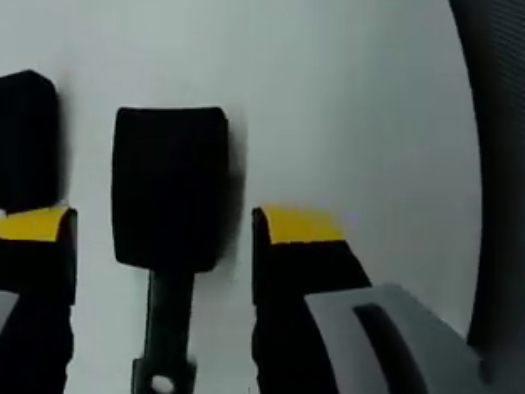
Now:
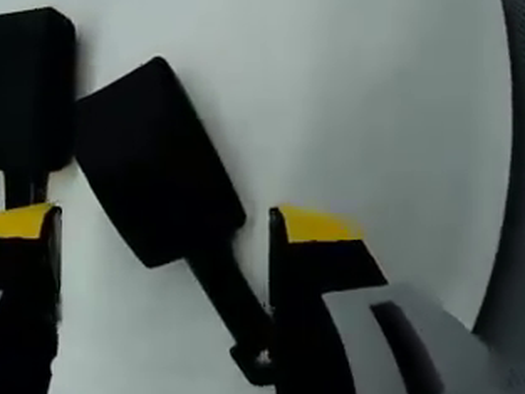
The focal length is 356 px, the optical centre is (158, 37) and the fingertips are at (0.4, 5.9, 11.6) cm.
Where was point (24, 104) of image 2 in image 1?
[17, 152]
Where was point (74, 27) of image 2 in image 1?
[54, 86]
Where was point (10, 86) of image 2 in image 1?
[4, 138]
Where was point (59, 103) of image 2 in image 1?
[47, 149]
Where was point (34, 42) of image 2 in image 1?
[21, 100]
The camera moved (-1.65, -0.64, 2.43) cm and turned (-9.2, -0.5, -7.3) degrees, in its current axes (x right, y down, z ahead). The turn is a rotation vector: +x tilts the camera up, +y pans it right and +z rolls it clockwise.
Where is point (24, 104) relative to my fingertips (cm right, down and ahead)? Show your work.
Same point in image 1: (17, 152)
Lens distortion: too large to triangulate
Depth ≈ 14.2 cm
Right of the camera ≈ -5.7 cm
Down from the camera ≈ 2.9 cm
From the fingertips = (right, down, depth) - fingertips = (-5.7, 2.9, 14.2) - (0.4, 5.9, 11.6) = (-6.1, -3.0, 2.6) cm
Is that point where the fingertips would close? no
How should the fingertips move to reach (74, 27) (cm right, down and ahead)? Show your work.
Same point in image 1: (54, 86)
Lens distortion: too large to triangulate
Depth ≈ 17.4 cm
Right of the camera = (x - centre x) * depth / focal length = (74 - 158) * 17.4 / 356 = -4.1 cm
Down from the camera = (y - centre y) * depth / focal length = (27 - 37) * 17.4 / 356 = -0.5 cm
From the fingertips = (right, down, depth) - fingertips = (-4.1, -0.5, 17.4) - (0.4, 5.9, 11.6) = (-4.5, -6.4, 5.8) cm
Is that point where the fingertips would close? no
